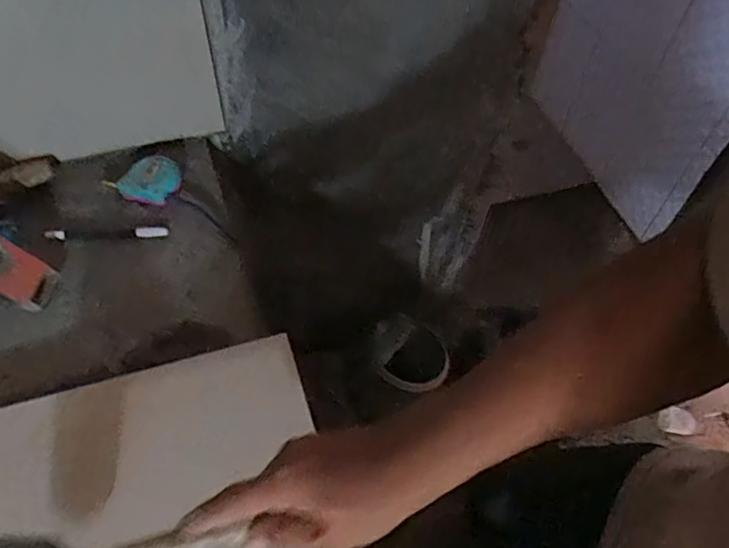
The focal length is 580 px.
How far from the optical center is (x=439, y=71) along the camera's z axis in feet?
2.894

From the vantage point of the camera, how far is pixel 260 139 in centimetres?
86.0

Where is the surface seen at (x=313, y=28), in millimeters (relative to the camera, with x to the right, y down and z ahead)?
(-65, -314, 740)

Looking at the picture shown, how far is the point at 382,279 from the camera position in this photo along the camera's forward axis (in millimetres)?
1236

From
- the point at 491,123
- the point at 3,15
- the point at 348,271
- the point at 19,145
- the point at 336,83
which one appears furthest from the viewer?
the point at 348,271

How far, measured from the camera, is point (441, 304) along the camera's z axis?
1.256 metres

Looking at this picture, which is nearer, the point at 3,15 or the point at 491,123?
the point at 3,15

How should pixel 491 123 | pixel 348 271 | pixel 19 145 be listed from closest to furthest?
pixel 19 145
pixel 491 123
pixel 348 271

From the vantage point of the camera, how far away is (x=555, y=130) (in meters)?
0.980

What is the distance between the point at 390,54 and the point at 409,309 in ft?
1.913

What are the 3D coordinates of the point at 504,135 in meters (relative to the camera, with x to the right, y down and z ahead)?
(0.243, -0.240, 1.006)

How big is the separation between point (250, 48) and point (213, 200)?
7.84 inches

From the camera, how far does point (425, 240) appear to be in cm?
117.9

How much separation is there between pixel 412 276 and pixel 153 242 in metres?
0.642

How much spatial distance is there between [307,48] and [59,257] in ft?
1.342

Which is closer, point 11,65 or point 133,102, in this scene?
point 11,65

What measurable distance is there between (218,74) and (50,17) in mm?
193

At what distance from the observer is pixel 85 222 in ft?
2.352

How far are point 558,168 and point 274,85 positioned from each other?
1.818 feet

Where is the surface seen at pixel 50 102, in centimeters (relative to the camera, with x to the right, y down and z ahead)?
(-39.2, -21.3, 72.3)

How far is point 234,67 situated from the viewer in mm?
747

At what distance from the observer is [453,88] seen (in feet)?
3.000

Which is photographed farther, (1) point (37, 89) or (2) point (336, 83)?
(2) point (336, 83)
